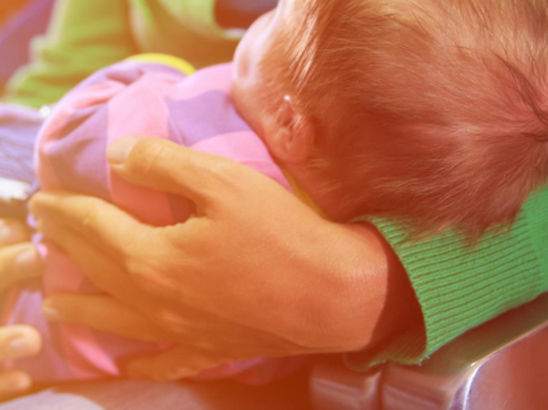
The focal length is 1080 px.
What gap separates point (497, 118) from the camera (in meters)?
0.50

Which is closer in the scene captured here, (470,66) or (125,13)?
(470,66)

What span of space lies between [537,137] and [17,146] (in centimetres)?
30

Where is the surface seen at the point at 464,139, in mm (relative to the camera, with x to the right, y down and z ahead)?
(86, -31, 503)

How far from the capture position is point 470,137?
1.65 ft

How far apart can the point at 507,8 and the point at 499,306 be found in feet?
0.49

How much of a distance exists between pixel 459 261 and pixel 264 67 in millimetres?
136

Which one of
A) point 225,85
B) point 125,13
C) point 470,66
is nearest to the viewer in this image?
point 470,66

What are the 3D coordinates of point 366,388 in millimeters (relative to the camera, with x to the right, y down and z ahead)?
(44, 89, 542)

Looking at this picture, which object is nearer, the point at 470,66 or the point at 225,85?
the point at 470,66

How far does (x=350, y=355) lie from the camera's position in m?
0.56

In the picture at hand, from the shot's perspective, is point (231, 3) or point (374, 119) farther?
point (231, 3)

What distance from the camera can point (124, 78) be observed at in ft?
2.07

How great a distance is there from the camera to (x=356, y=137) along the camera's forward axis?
0.52 m

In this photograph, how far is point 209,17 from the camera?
67 centimetres

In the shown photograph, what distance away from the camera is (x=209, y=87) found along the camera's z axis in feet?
1.93

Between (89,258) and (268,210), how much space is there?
112mm

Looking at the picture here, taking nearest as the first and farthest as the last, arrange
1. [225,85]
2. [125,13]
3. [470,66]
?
[470,66]
[225,85]
[125,13]

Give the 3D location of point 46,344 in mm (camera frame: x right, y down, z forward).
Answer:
(-133, 82, 625)

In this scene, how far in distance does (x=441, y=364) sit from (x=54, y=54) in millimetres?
440

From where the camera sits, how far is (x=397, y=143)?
51cm

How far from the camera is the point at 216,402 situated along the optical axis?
0.62 metres

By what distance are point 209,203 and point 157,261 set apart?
0.04 metres
